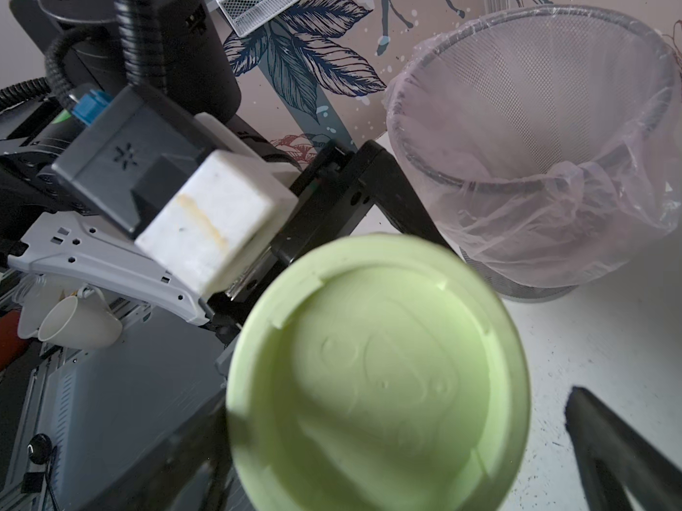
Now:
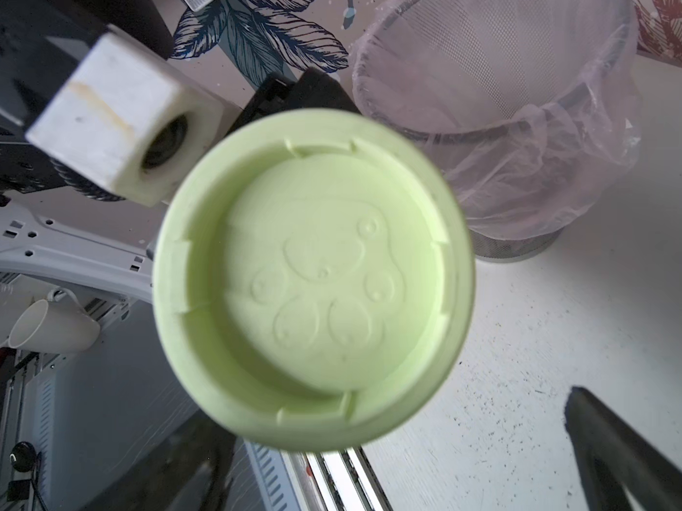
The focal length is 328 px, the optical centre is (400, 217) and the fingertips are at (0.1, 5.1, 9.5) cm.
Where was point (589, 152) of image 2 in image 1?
[626, 211]
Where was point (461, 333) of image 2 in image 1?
[519, 452]
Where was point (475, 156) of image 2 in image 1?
[508, 207]
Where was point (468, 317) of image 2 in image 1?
[524, 436]
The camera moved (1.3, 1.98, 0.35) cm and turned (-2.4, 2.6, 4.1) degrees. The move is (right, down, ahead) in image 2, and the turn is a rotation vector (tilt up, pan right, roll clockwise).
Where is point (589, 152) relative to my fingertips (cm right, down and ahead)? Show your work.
In image 1: (626, 211)
Lens distortion: small, but non-square pixels can throw off triangulation
Depth by eye ≈ 24.4 cm
Right of the camera ≈ 14.1 cm
Down from the camera ≈ -4.5 cm
Offset = (right, down, depth) - fingertips = (14.1, -4.5, 24.4) - (0.1, 5.1, 9.5) = (14.0, -9.6, 14.9) cm
Between the fingers? no
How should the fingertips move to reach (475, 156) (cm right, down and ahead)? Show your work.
In image 1: (508, 207)
Lens distortion: small, but non-square pixels can throw off triangulation
Depth by eye ≈ 24.5 cm
Right of the camera ≈ 5.6 cm
Down from the camera ≈ -4.2 cm
Offset = (right, down, depth) - fingertips = (5.6, -4.2, 24.5) - (0.1, 5.1, 9.5) = (5.5, -9.3, 15.0) cm
Between the fingers? no
